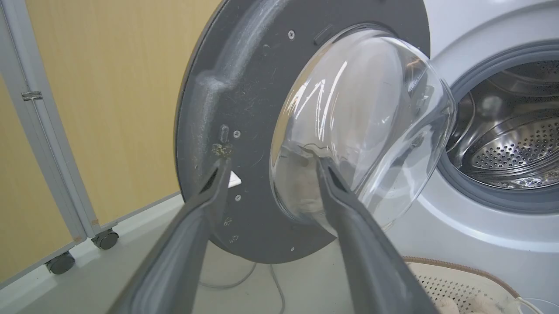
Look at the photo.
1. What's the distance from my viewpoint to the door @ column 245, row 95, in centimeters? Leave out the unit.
19.9
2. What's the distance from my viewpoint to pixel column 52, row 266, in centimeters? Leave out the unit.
56.2
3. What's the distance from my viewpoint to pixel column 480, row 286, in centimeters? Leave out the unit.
48.8
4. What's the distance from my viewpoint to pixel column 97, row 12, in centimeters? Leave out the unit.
48.1
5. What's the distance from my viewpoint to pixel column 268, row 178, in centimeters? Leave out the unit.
25.7
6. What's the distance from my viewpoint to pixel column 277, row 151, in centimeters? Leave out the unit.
24.0
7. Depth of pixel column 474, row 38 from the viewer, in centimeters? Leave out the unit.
38.8
